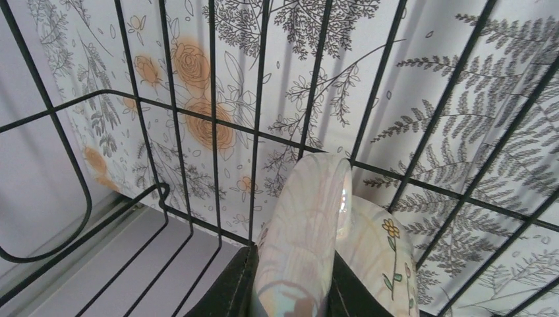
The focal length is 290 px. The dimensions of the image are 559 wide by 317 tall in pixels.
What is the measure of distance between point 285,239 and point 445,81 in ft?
0.343

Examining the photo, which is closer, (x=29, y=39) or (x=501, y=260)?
(x=501, y=260)

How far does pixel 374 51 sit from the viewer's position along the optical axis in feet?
0.434

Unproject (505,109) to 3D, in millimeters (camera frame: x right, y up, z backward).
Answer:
(99, 21, -124)

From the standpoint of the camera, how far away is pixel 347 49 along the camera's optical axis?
13.6 cm

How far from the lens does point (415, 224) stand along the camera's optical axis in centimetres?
17.4

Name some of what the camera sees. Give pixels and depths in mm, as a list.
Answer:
- beige patterned cup (368,258): 116 mm

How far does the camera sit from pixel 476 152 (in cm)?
13.9

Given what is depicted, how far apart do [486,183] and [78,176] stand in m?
0.246

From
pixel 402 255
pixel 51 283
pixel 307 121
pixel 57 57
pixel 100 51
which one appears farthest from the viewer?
pixel 51 283

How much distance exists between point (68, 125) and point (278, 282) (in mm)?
282

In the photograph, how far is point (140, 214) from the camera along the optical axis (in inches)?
13.71

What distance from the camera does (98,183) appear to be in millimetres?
308

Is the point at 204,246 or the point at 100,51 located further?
the point at 204,246

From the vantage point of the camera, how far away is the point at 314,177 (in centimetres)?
9.5

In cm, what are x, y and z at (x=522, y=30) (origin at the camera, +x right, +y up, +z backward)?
(9.2, 4.9, -10.8)

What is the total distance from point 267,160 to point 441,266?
0.436 feet

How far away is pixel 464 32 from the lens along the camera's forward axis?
11.5cm
